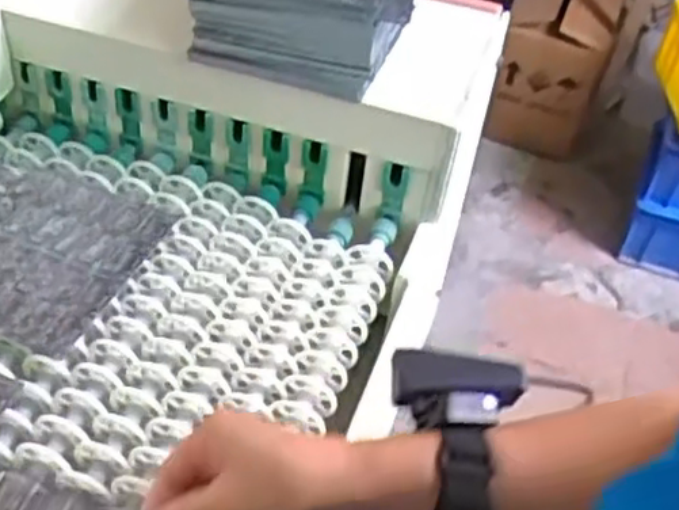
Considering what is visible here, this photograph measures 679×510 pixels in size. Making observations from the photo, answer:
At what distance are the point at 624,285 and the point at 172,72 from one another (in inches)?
61.92

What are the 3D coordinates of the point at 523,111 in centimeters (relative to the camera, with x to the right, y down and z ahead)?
(44.5, -34.8, 223.8)

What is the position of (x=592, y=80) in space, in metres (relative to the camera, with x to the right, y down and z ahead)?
(0.598, -0.414, 2.197)

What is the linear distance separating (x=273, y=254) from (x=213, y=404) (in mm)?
155

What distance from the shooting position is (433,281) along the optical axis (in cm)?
103.5

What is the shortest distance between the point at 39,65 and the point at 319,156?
27.5 centimetres

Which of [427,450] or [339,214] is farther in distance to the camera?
[339,214]

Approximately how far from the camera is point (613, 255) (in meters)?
2.138

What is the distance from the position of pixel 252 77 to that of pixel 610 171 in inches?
69.60

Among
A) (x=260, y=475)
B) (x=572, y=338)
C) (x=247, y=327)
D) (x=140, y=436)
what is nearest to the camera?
(x=260, y=475)

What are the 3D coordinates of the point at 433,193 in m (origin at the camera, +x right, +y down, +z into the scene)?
(0.076, -0.051, 0.754)

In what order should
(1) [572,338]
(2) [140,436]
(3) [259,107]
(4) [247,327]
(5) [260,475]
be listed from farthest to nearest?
(1) [572,338] > (3) [259,107] > (4) [247,327] > (2) [140,436] > (5) [260,475]

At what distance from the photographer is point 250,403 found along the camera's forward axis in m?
0.627

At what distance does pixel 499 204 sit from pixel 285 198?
1457mm

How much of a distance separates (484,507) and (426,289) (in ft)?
1.882

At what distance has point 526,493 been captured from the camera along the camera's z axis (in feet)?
1.551

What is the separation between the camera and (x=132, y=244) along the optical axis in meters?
0.716

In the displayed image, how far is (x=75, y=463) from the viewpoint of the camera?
586 mm

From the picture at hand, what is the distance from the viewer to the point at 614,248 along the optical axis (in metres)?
2.141

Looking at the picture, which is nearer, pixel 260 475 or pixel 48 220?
pixel 260 475

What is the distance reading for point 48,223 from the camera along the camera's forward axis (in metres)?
0.720

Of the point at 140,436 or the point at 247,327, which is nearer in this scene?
the point at 140,436

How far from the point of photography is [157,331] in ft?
2.205
